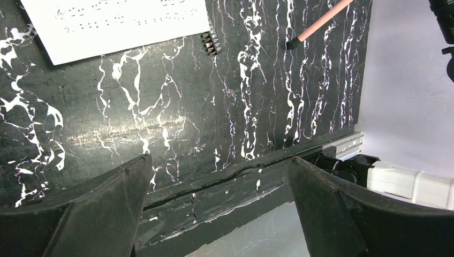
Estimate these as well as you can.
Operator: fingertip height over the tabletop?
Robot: The tips are 21.5 centimeters up.
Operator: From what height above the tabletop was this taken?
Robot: The camera is at 32.8 centimeters.
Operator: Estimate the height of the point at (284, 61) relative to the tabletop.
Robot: It's 0.0 centimeters up.
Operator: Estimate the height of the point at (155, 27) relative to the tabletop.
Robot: Its height is 3.2 centimeters.
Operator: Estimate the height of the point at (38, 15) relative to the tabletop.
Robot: It's 4.5 centimeters up.
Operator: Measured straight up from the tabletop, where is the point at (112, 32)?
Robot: It's 3.8 centimeters up.
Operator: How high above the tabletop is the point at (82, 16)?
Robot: It's 4.0 centimeters up.
